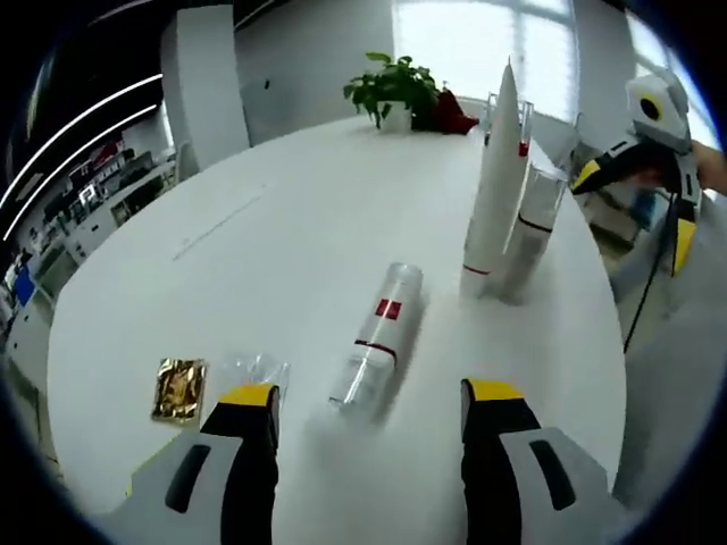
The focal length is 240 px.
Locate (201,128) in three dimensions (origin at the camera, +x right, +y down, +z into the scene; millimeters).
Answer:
(-1766, -1517, 1744)

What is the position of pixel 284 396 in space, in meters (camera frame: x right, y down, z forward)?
(-0.059, 0.087, 0.146)

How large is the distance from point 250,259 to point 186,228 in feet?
0.755

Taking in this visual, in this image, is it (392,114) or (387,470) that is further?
(392,114)

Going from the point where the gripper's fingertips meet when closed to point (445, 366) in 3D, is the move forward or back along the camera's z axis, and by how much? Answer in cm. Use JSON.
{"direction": "forward", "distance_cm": 3.3}

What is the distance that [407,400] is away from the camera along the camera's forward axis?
14.1 cm

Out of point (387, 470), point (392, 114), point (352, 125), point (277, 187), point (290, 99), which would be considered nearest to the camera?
point (387, 470)

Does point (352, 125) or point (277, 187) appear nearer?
point (277, 187)

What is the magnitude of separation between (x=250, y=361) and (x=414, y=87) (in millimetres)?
910

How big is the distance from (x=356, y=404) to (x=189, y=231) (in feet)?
1.371

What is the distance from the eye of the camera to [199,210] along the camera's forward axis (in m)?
0.409

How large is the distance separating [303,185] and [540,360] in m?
0.445

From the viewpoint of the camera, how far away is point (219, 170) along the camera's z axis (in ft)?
2.163

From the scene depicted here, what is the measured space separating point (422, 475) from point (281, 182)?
0.518m

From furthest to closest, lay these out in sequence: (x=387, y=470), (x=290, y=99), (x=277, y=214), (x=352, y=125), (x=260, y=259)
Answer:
(x=290, y=99)
(x=352, y=125)
(x=277, y=214)
(x=260, y=259)
(x=387, y=470)

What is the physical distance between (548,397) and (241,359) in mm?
241

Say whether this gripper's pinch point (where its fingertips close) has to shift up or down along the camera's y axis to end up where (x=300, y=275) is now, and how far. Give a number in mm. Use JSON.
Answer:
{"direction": "up", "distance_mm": 47}

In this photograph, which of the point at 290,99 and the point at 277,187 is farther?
the point at 290,99

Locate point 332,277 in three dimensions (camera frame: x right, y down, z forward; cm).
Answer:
(-3.5, 0.5, 23.2)

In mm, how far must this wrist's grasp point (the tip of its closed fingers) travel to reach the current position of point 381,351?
20

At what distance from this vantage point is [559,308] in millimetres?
180

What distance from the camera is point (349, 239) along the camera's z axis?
0.279 meters

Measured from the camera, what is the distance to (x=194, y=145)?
5.810 feet

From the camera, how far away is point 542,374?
0.138 meters

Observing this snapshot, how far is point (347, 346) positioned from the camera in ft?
0.574

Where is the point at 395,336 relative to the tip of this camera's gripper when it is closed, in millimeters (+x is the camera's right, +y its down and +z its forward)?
(20, -9, 28)

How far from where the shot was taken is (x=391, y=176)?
1.409 ft
